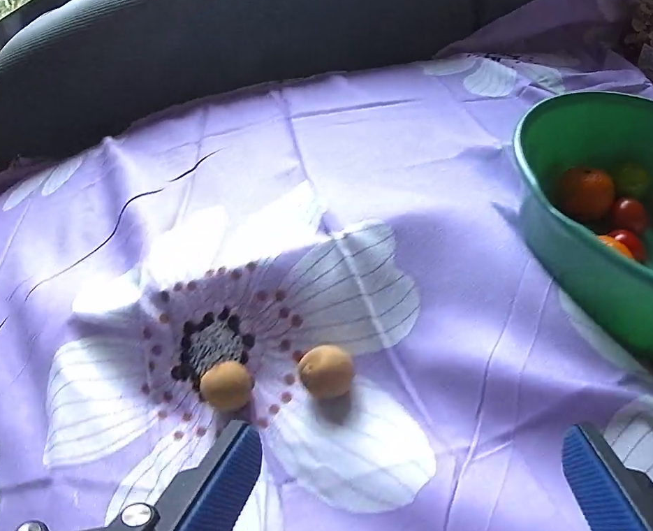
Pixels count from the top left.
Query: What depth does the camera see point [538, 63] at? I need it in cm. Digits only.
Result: 44.3
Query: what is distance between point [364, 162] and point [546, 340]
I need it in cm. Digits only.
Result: 21.4
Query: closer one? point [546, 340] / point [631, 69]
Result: point [546, 340]
